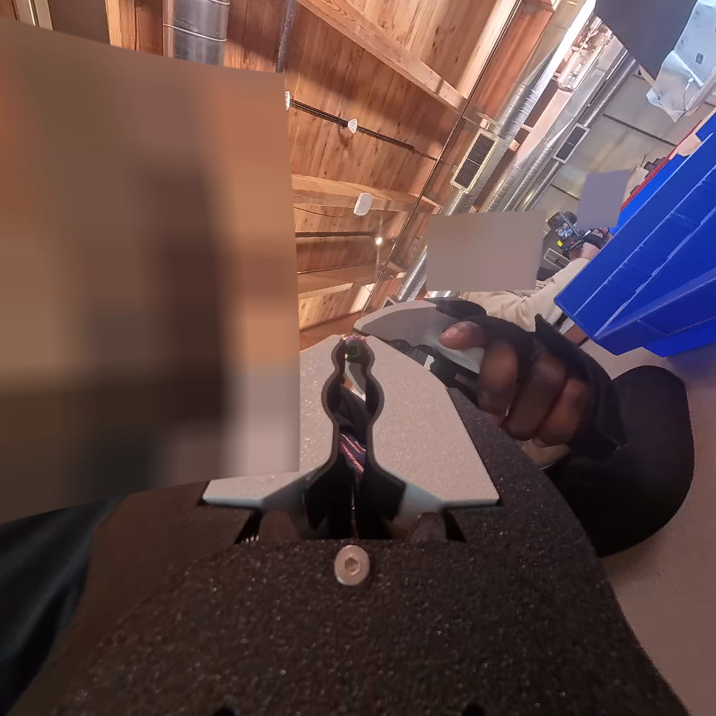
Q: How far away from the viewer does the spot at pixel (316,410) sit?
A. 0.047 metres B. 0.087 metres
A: B
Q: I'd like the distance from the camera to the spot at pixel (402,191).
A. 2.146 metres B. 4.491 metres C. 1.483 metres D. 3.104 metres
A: B
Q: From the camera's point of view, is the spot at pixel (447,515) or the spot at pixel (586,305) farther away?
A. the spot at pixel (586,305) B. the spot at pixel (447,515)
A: A
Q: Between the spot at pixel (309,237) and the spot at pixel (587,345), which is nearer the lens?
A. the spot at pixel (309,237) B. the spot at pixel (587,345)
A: B
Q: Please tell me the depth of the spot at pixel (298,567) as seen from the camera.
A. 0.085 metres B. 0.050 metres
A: B
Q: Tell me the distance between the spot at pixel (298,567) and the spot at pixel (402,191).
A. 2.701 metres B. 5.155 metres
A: B
